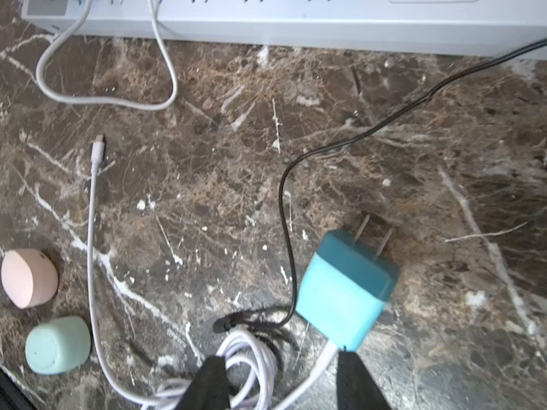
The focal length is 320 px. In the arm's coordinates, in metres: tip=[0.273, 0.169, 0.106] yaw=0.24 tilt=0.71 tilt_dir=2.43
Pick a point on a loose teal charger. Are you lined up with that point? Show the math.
Loose teal charger: pixel (346, 288)
Spot straight below the gripper: (345, 313)
Error right in the image ≈ 0.001 m
Error up in the image ≈ 0.011 m
Image right, in the arm's axes = (cos(yaw), sin(yaw)) = (cos(0.24), sin(0.24)) = (0.971, 0.238)
Image up, in the arm's axes = (-sin(yaw), cos(yaw)) = (-0.238, 0.971)
Move = error right * image right + error up * image up = 0.001 * (0.971, 0.238) + 0.011 * (-0.238, 0.971) = (-0.002, 0.011) m
Goal = tip + move = (0.273, 0.169) + (-0.002, 0.011) = (0.271, 0.180) m
Length of the move = sqrt((-0.002)^2 + 0.011^2) = 0.011 m
Lined up (within 0.02 m)? 0.011 < 0.02, so yes
